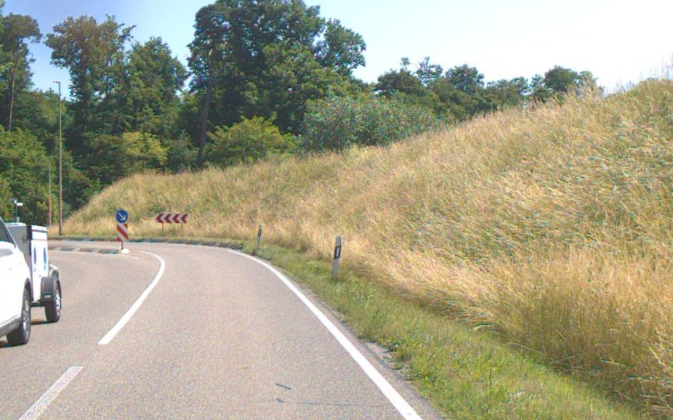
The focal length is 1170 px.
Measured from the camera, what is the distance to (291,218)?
53058mm

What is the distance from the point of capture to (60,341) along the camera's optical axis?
14382 mm

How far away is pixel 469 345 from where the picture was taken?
39.7 feet

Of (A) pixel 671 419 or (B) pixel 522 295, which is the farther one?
(B) pixel 522 295

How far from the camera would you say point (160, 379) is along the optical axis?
35.4ft

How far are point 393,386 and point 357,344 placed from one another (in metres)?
3.35

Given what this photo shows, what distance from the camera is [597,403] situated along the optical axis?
8.90 meters

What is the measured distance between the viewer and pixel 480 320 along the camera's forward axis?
15.2 meters

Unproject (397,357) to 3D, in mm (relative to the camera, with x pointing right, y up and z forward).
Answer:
(629, -1458, 12254)

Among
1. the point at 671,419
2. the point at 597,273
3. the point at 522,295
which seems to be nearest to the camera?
the point at 671,419

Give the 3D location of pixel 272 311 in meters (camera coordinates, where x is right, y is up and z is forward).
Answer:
(-1.00, -1.50, 18.09)

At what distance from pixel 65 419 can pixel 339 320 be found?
8.24 m

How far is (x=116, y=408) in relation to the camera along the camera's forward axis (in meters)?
9.16

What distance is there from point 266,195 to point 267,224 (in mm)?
8944

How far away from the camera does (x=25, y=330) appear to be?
47.1 ft

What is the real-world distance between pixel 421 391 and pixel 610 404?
5.26ft

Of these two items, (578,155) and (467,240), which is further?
(578,155)

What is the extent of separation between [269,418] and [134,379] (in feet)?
7.98

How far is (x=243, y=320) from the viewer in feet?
55.2

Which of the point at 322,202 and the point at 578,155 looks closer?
the point at 578,155

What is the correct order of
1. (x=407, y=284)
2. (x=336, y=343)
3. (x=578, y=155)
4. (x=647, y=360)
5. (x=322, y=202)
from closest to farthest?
(x=647, y=360)
(x=336, y=343)
(x=407, y=284)
(x=578, y=155)
(x=322, y=202)

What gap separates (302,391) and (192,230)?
56906mm

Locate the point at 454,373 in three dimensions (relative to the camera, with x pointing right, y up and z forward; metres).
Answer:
(1.01, -1.34, 10.13)
